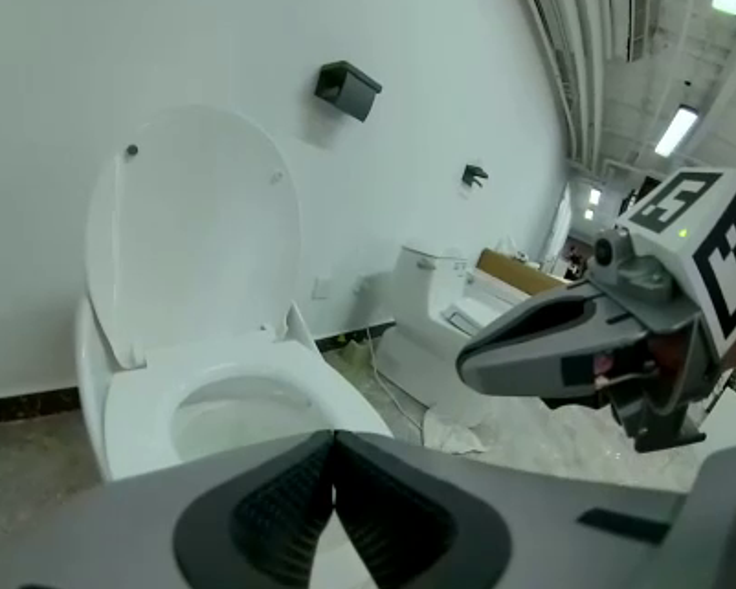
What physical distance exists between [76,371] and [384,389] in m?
1.17

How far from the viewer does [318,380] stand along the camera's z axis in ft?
1.53

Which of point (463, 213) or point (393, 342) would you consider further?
point (463, 213)

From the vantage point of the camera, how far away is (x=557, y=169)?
330.1 cm

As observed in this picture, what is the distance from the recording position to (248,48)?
0.52 meters

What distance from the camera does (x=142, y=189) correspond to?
0.31m

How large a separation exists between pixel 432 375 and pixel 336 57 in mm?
1243

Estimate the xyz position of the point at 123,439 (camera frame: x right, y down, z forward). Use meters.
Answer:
(-0.270, 0.167, 0.219)

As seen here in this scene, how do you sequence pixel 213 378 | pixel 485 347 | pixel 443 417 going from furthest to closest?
pixel 443 417, pixel 213 378, pixel 485 347

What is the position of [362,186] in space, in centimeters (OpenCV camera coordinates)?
(-1.6, -41.6, 102.5)

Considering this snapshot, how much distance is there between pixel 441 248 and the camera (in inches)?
44.05

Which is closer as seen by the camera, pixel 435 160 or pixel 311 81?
pixel 311 81

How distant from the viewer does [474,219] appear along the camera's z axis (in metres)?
1.92

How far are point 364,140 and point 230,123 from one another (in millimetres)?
649

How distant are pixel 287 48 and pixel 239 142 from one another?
45.4 cm

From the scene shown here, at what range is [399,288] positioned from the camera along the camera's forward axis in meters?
1.18

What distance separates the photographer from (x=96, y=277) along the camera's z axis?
27.5cm
